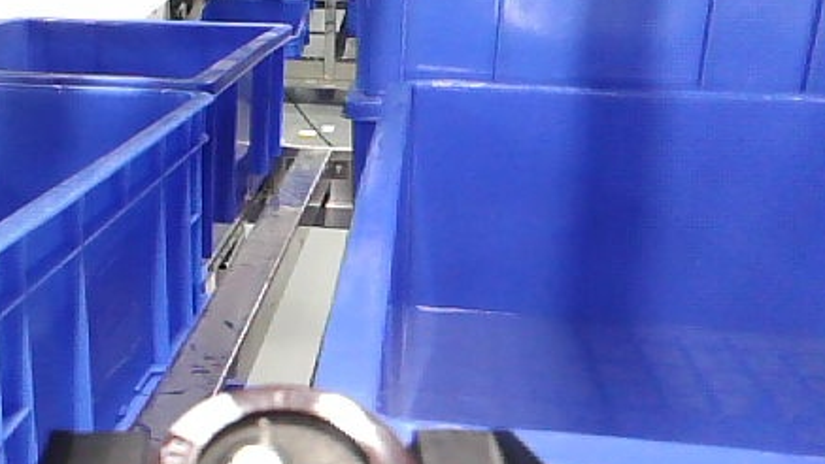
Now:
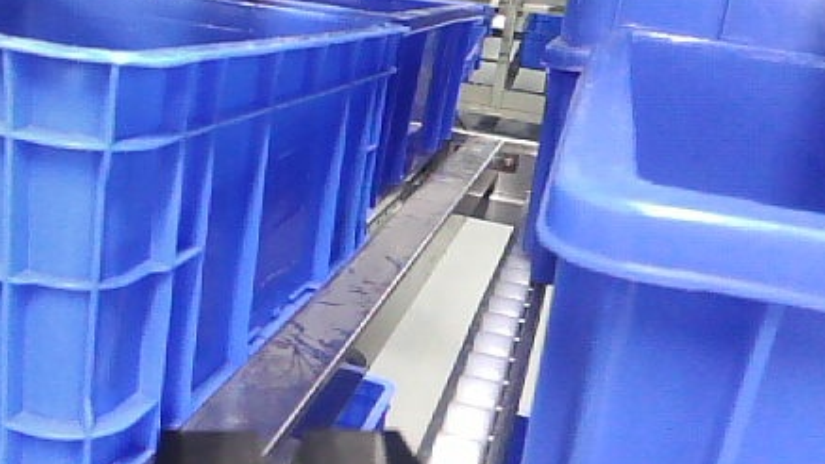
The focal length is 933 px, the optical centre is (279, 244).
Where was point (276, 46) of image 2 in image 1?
[75, 193]
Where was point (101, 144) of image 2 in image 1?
out of view
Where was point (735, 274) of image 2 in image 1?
out of view
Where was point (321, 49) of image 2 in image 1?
[124, 167]
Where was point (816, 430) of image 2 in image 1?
out of view
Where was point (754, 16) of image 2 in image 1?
[522, 51]
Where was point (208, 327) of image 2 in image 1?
hidden
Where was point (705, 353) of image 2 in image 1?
out of view
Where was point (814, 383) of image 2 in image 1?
out of view
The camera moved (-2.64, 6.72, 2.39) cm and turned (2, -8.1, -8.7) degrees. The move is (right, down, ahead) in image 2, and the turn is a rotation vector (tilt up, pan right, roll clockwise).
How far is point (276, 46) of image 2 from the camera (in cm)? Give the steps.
Match in image 1: (75, 193)
Lens distortion: small
Corrected for the turn = (75, 193) rotated by (-2, 8.1, 8.7) degrees = (217, 207)
Parallax in y = 207 - 46 = 161 px
Pixels from centre = 207 - 244 = -37 px
Depth = (focal length * move down - pixels from centre * move ahead) / parallax = (933 * 6.72 - (-37) * 2.39) / 161 = (6269.76 - (-88.43)) / 161 = 6358.19 / 161 = 39.5 cm
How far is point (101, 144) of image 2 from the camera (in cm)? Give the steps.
Match in image 1: out of view, so can't triangulate
Estimated depth ~ 29.4 cm
